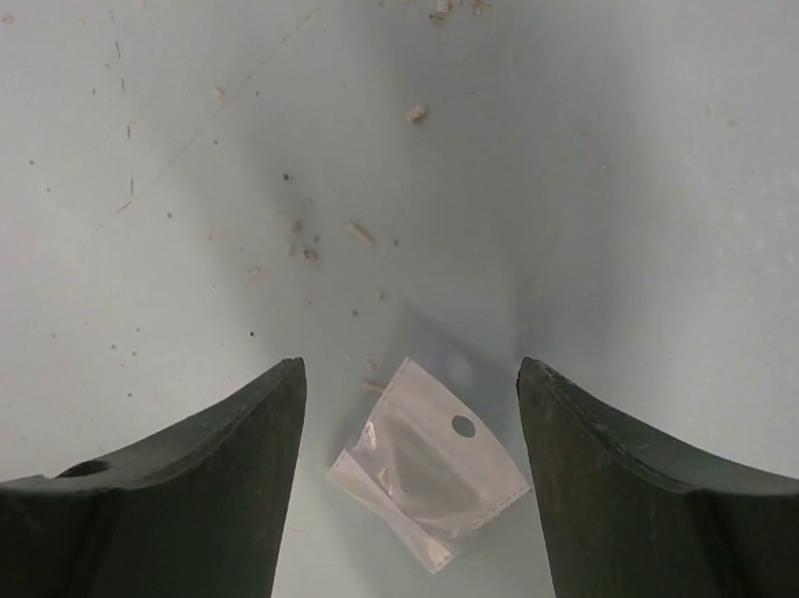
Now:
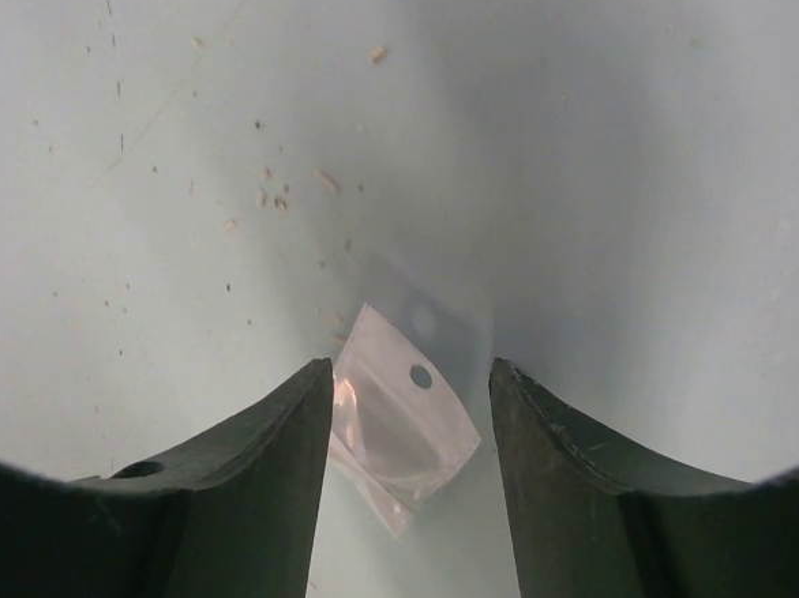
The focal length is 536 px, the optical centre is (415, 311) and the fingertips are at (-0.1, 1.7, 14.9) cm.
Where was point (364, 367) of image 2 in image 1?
[402, 414]
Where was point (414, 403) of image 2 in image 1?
[455, 450]
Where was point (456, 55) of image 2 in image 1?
[497, 120]
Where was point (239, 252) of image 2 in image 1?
[264, 300]
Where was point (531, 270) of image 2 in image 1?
[571, 324]
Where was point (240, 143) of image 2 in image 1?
[266, 194]
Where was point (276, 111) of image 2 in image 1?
[305, 163]
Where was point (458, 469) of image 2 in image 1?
[501, 510]
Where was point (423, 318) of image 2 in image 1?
[459, 366]
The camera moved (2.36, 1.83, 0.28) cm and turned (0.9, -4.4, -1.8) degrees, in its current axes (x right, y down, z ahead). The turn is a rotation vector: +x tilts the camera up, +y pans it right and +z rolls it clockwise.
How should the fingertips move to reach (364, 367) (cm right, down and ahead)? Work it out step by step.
Match in image 1: (402, 414)
Lens distortion: small
Without the rotation = (402, 414) rotated by (-0.9, 4.4, 1.8) degrees = (440, 423)
Parallax in x = 440 − 364 = 76 px
Pixels from centre = 440 − 415 = 25 px
Depth = (focal length × move right − pixels from centre × move ahead) ÷ parallax = (536 × 2.36 − 25 × 0.28) ÷ 76 = (1264.96 − 7) ÷ 76 = 1257.96 ÷ 76 = 16.6 cm
Right of the camera = (x − centre x) × depth ÷ focal length = (364 − 415) × 16.6 ÷ 536 = -1.6 cm
Down from the camera = (y − centre y) × depth ÷ focal length = (367 − 311) × 16.6 ÷ 536 = 1.7 cm
Offset = (right, down, depth) − fingertips = (-1.6, 1.7, 16.6) − (-0.1, 1.7, 14.9) = (-1.5, 0.0, 1.7) cm
Between the fingers? maybe
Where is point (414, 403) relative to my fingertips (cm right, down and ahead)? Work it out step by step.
Match in image 1: (455, 450)
Lens distortion: small
Without the rotation = (455, 450) rotated by (-0.9, 4.4, 1.8) degrees = (492, 462)
Parallax in x = 492 − 414 = 78 px
Pixels from centre = 492 − 415 = 77 px
Depth = (focal length × move right − pixels from centre × move ahead) ÷ parallax = (536 × 2.36 − 77 × 0.28) ÷ 78 = (1264.96 − 21.56) ÷ 78 = 1243.4 ÷ 78 = 15.9 cm
Right of the camera = (x − centre x) × depth ÷ focal length = (414 − 415) × 15.9 ÷ 536 = 0.0 cm
Down from the camera = (y − centre y) × depth ÷ focal length = (403 − 311) × 15.9 ÷ 536 = 2.7 cm
Offset = (right, down, depth) − fingertips = (0.0, 2.7, 15.9) − (-0.1, 1.7, 14.9) = (0.1, 1.0, 1.0) cm
Between the fingers? maybe
